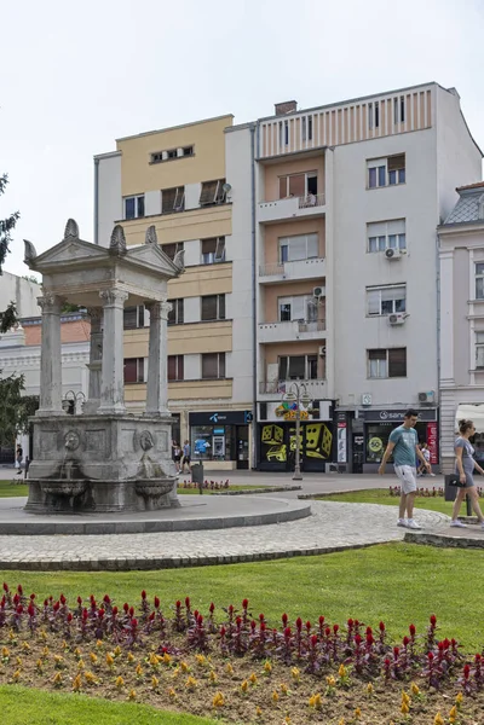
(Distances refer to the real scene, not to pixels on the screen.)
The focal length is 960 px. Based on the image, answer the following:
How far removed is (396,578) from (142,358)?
147 feet

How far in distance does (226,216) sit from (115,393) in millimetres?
35356

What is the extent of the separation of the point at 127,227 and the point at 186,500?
36.8 m

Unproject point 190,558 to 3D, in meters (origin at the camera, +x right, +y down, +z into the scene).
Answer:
(-0.62, 2.36, 11.48)

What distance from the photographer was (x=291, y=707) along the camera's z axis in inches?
213

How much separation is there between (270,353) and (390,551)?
38170mm

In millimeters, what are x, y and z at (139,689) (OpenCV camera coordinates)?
(-617, 1976, 5777)

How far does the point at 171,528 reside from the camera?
1498 centimetres

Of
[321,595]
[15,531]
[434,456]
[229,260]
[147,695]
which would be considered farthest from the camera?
[229,260]

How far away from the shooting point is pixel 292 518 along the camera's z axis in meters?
17.2

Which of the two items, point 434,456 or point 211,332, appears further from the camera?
point 211,332

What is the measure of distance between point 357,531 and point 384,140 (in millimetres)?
35339

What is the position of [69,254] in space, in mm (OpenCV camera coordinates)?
(-3283, -2062, 18219)

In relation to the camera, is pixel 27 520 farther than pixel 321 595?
Yes

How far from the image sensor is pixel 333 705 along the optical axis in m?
5.48

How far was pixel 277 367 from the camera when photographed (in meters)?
50.1

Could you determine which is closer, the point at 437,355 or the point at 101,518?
the point at 101,518

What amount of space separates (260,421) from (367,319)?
7664 mm

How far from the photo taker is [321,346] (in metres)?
48.8

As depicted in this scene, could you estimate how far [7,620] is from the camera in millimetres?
7445

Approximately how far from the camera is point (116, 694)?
5664 millimetres

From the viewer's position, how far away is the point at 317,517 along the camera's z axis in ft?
59.1

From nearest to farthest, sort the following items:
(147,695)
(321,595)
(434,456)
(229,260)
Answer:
(147,695), (321,595), (434,456), (229,260)
